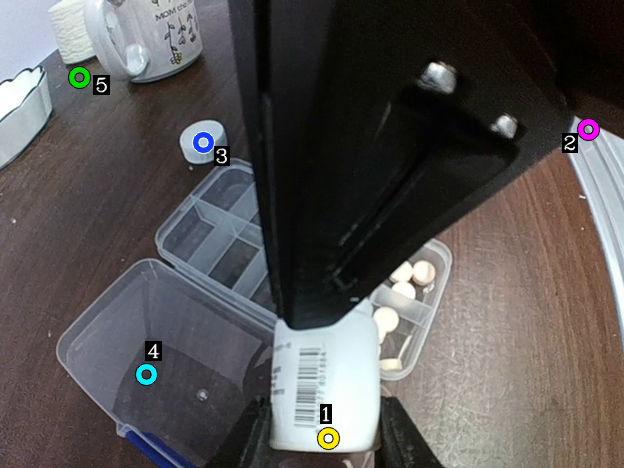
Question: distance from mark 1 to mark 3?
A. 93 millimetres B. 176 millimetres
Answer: B

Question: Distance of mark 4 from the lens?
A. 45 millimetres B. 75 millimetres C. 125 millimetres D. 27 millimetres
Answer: C

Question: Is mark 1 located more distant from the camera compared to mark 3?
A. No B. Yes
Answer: A

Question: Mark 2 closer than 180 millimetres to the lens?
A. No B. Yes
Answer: A

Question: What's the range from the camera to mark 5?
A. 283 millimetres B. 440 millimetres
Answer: A

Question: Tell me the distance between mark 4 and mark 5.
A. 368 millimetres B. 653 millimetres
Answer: A

